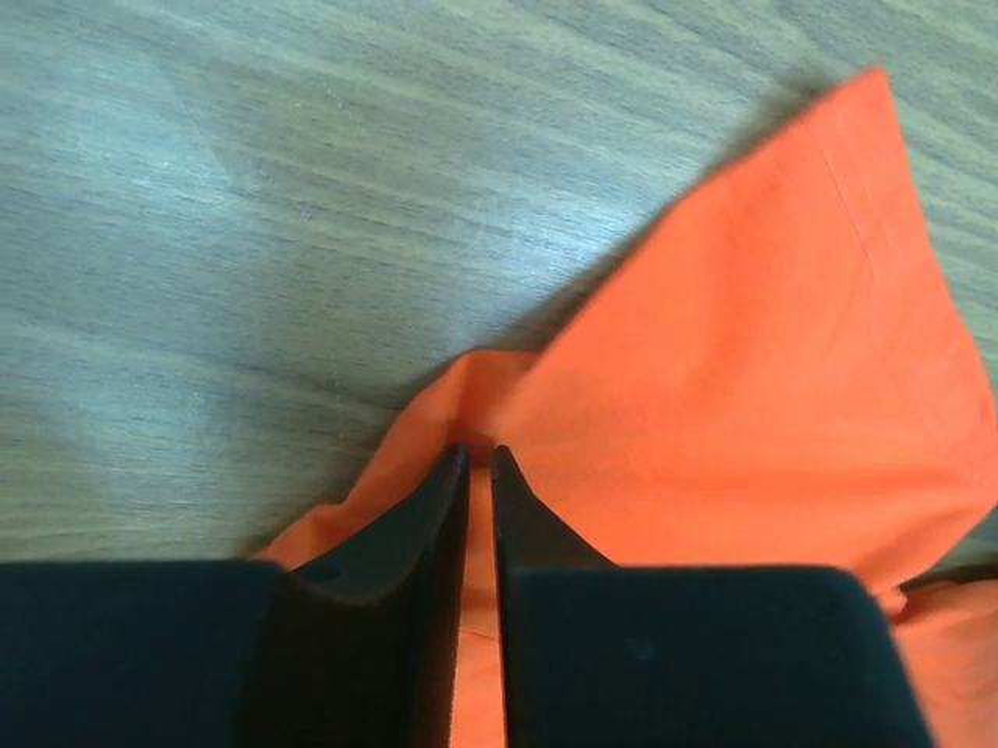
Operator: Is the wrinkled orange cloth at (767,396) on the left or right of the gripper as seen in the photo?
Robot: right
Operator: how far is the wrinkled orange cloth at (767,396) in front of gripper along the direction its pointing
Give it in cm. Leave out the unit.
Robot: 2.0
